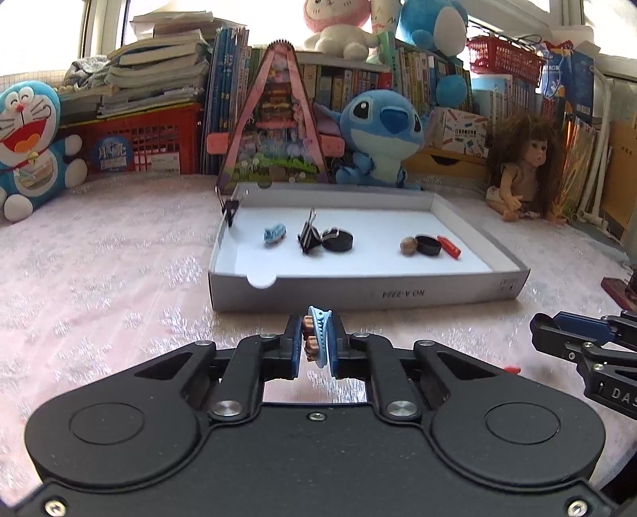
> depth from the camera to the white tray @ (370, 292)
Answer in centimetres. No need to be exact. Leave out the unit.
22
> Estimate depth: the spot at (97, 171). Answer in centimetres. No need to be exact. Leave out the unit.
48
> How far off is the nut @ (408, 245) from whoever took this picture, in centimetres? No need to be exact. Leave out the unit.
32
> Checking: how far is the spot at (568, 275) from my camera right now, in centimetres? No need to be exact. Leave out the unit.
32
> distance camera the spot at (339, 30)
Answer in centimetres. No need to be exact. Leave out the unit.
52
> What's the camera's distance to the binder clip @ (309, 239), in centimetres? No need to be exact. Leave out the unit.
30
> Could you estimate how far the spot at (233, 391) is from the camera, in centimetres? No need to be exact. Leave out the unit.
7
